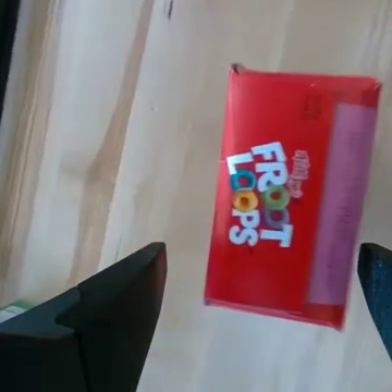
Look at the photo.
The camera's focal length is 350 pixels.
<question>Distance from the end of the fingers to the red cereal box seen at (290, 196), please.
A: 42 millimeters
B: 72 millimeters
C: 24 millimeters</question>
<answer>C</answer>
